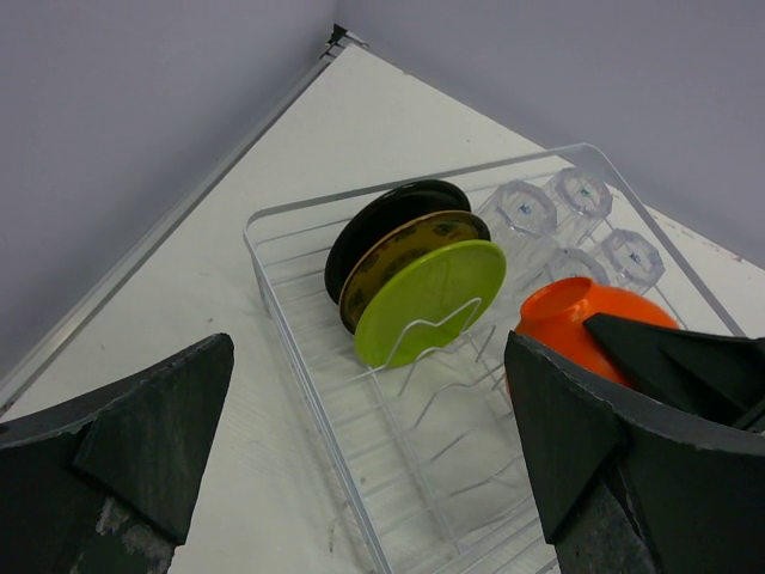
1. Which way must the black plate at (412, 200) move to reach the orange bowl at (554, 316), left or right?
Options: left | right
right
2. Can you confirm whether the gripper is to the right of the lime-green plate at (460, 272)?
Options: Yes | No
No
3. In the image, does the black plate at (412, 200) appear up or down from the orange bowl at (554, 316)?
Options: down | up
up
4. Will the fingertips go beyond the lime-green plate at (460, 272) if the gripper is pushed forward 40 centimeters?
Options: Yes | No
Yes
